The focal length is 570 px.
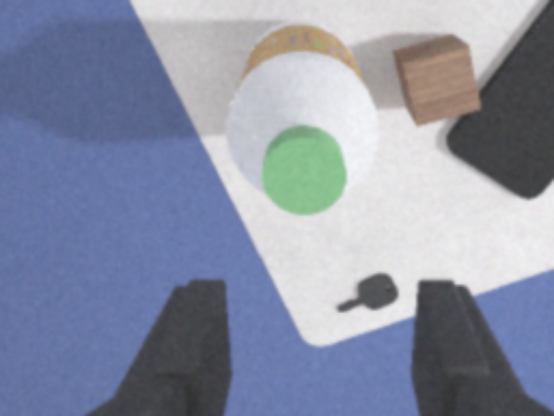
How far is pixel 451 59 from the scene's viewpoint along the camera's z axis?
0.284m

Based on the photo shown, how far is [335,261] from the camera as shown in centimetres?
38.5

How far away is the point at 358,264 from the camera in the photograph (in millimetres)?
385

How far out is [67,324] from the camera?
16.37 inches

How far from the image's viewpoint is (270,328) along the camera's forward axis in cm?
41.3

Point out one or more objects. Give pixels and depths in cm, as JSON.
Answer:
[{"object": "bottle", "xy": [305, 113], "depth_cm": 21.0}, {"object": "cube", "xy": [436, 78], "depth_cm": 28.9}, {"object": "key", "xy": [374, 294], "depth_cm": 39.2}]
